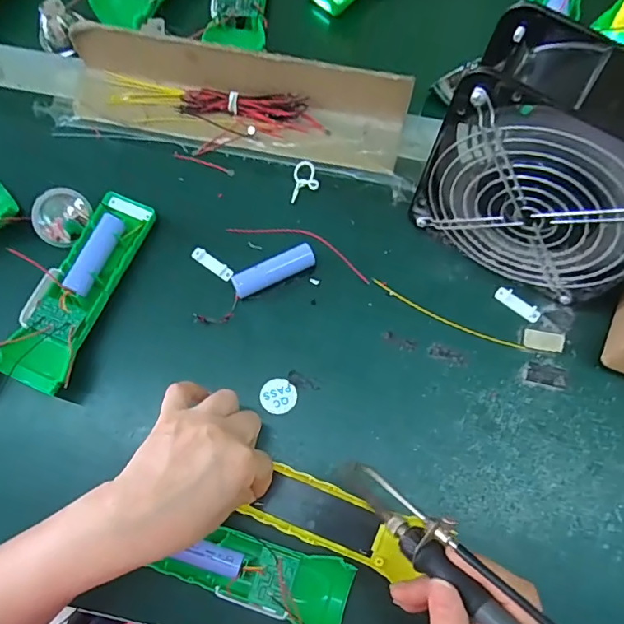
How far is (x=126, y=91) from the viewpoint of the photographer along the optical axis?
460 millimetres

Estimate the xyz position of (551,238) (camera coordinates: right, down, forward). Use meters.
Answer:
(0.155, -0.043, 0.339)

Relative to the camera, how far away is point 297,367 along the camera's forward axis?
376 mm

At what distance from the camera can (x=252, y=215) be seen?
421 millimetres

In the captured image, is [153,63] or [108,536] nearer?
[108,536]

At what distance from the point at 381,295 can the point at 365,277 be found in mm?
19

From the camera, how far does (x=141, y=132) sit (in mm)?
446

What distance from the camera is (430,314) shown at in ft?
1.29

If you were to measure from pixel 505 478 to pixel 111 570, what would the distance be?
274 millimetres

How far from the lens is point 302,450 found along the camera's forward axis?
1.154ft

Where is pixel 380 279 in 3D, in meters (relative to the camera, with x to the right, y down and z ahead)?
(0.054, -0.021, 0.402)

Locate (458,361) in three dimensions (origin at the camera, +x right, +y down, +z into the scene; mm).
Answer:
(112, 43, 380)

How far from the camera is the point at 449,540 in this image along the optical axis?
0.24 m

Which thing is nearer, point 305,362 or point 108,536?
point 108,536

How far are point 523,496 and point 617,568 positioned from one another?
80 millimetres

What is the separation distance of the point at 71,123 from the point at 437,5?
383mm

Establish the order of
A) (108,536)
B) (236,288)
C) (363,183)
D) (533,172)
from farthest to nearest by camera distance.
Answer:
(363,183) → (236,288) → (533,172) → (108,536)

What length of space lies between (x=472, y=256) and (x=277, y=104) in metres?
0.20

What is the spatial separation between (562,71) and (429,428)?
23.1cm

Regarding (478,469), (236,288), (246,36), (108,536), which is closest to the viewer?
(108,536)

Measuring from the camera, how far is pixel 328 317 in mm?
391

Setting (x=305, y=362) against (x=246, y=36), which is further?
(x=246, y=36)

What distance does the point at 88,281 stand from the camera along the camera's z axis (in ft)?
1.21
